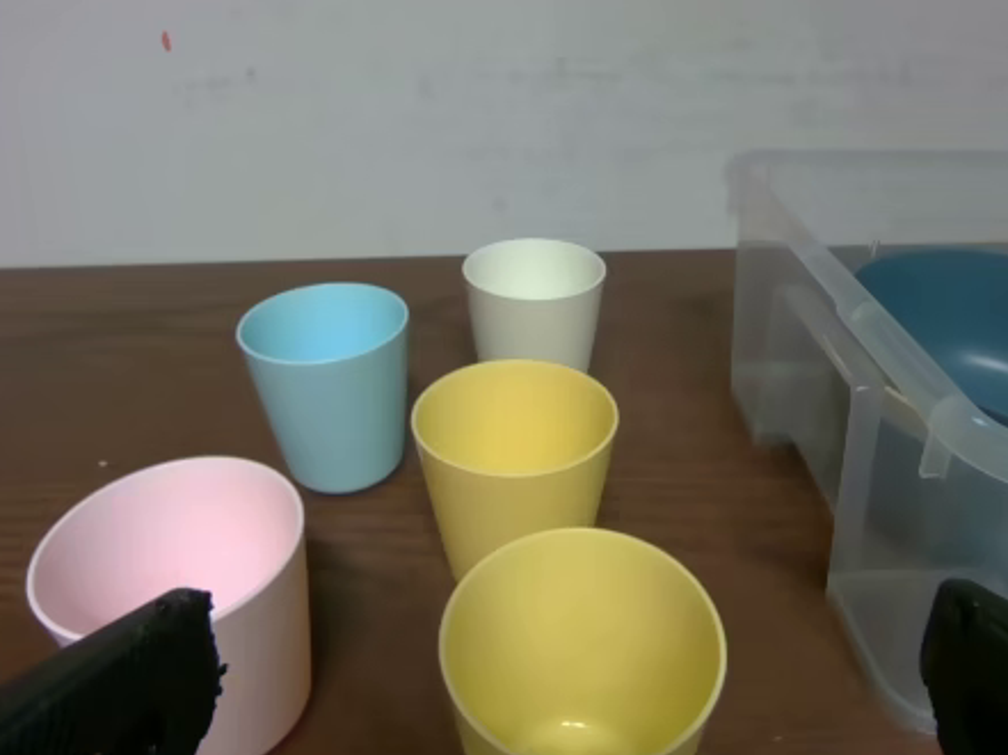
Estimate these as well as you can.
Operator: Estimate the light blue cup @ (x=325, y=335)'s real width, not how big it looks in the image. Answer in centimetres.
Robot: 6.6 centimetres
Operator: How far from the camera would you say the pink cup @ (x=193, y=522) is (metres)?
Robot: 0.259 metres
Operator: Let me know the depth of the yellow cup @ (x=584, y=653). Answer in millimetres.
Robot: 241 millimetres
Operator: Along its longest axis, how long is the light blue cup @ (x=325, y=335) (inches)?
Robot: 3.9 inches
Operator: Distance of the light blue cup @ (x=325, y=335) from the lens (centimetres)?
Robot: 36.5 centimetres
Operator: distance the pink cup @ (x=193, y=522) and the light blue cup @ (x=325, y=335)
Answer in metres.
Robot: 0.127 metres
